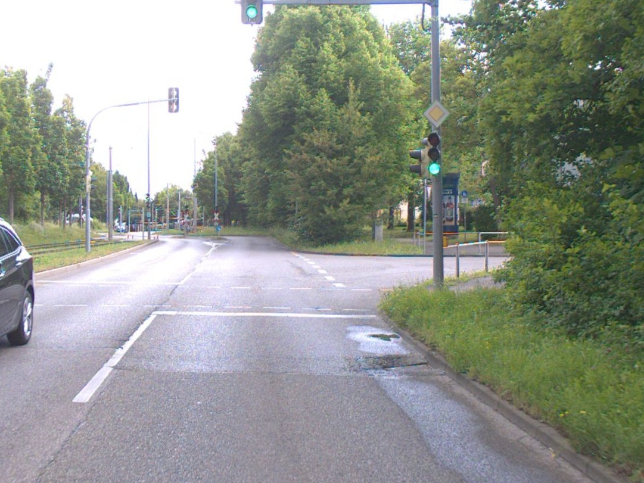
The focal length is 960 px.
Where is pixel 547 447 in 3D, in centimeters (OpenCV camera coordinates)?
(155, 135, 678)

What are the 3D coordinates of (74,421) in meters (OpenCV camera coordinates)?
(-1.85, 1.29, 7.13)

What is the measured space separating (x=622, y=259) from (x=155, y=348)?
17.4ft

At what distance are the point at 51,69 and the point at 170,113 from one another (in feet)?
133

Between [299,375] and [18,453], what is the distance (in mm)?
3763

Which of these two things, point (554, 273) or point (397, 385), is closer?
point (397, 385)

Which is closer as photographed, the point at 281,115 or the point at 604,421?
the point at 604,421

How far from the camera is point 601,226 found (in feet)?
39.7

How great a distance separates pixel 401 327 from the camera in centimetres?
1338

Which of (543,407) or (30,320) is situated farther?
(30,320)

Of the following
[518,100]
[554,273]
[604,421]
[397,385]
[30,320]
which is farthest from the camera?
[518,100]

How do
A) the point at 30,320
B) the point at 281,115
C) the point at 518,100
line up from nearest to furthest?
the point at 30,320 < the point at 518,100 < the point at 281,115

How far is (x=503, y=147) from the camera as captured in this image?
1489 cm

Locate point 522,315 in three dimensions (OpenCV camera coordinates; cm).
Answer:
(235, 83, 1152)

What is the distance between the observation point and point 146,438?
6813mm

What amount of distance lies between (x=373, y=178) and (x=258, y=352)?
41015mm

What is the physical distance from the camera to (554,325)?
10644mm

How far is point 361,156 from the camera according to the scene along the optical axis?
54658mm

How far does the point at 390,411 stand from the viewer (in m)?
7.89

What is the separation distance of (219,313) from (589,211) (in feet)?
19.8

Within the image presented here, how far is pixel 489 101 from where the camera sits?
14897mm

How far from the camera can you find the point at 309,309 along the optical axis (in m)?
16.5

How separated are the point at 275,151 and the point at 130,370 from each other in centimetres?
4912
